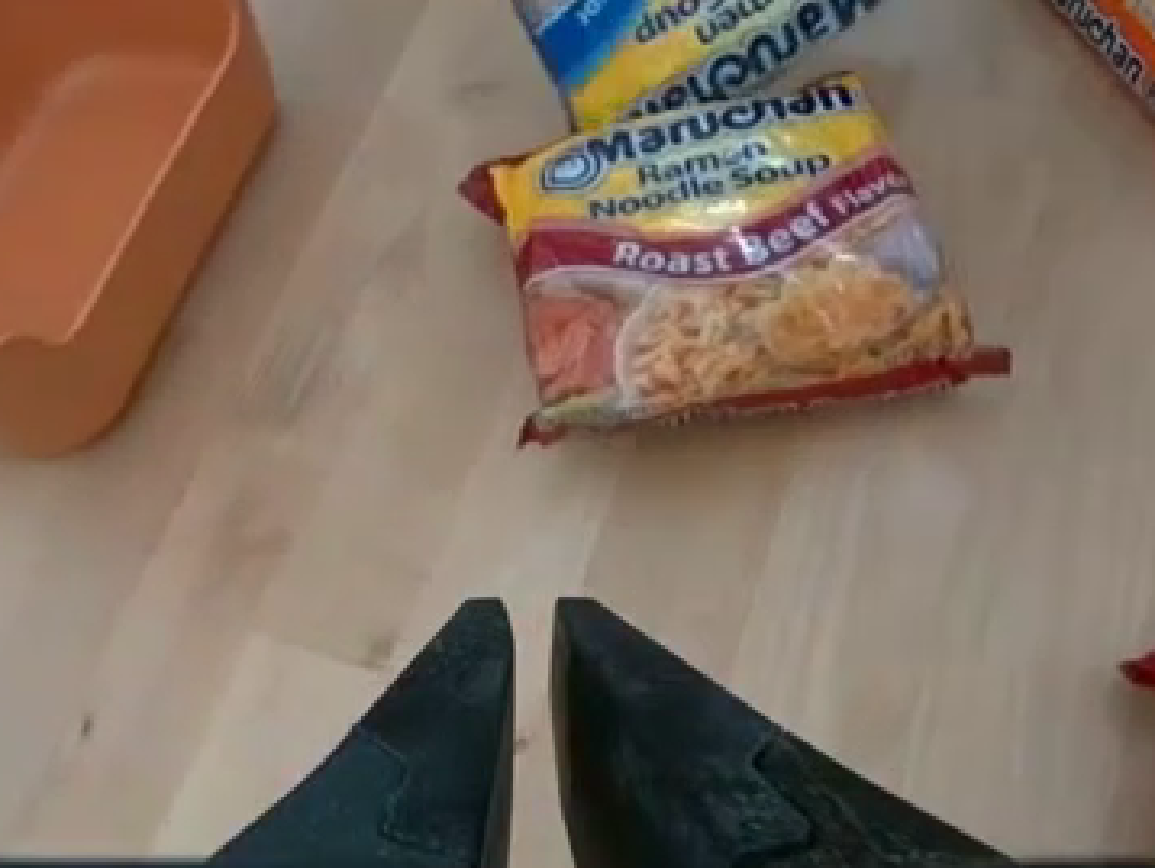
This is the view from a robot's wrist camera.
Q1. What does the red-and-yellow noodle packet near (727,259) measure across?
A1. Approximately 11.0 cm

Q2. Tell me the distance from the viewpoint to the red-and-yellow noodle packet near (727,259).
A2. Approximately 29.3 cm

